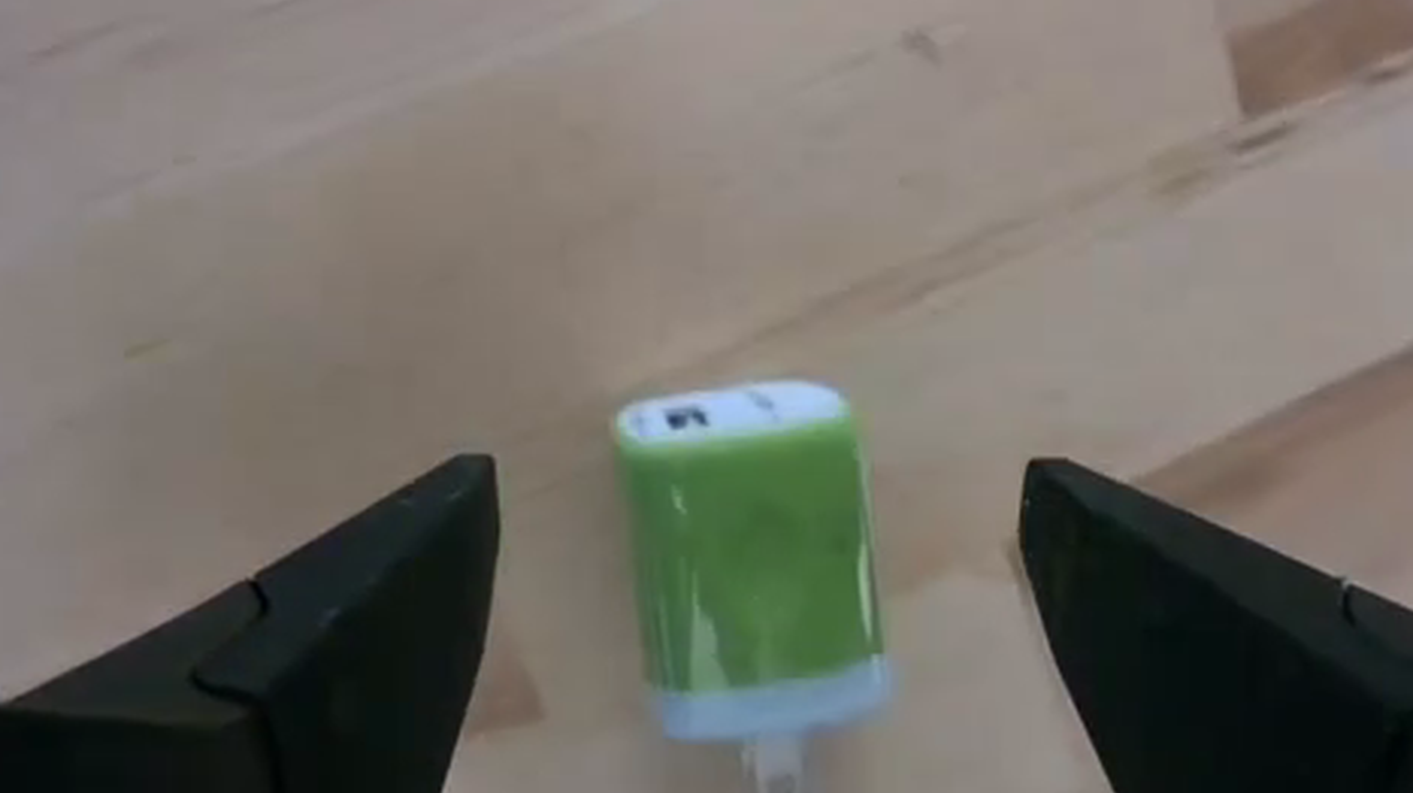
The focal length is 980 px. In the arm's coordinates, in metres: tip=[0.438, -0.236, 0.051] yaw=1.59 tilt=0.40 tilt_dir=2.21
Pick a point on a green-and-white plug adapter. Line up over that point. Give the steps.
Green-and-white plug adapter: at (745, 552)
Spot straight below the gripper: (754, 506)
Gap right in the picture ≈ -0.002 m
Gap up in the picture ≈ -0.005 m
Picture right, in the arm's axes = (cos(yaw), sin(yaw)) = (cos(1.59), sin(1.59)) = (-0.019, 1.000)
Picture up, in the arm's axes = (-sin(yaw), cos(yaw)) = (-1.000, -0.019)
Move = gap right · picture right + gap up · picture up = -0.002 · (-0.019, 1.000) + (-0.005) · (-1.000, -0.019) = (0.005, -0.002) m
Target = tip + move = (0.438, -0.236) + (0.005, -0.002) = (0.443, -0.238) m
Length of the move = √(0.005² + (-0.002)²) = 0.005 m
Lined up before moving (within 0.02 m)? 0.005 < 0.02, so yes
